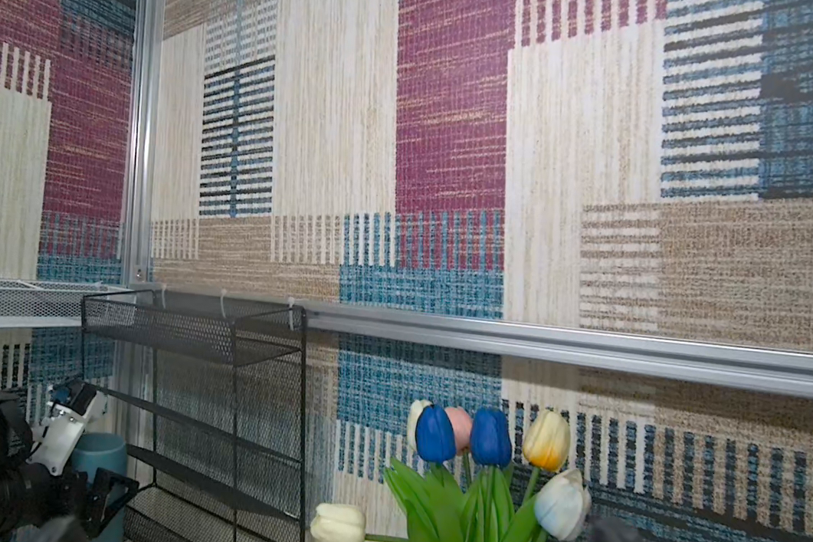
Input: For grasp planning: is the width of the white tulip at pixel (x=560, y=506) less than 6 cm?
Output: yes
Input: From the white tulip at pixel (x=560, y=506) to the blue tulip at pixel (x=489, y=429): what is the 3D move in camera-relative left/right, up/down and forward/back?
Output: left by 2.7 cm, up by 2.6 cm and forward by 7.8 cm
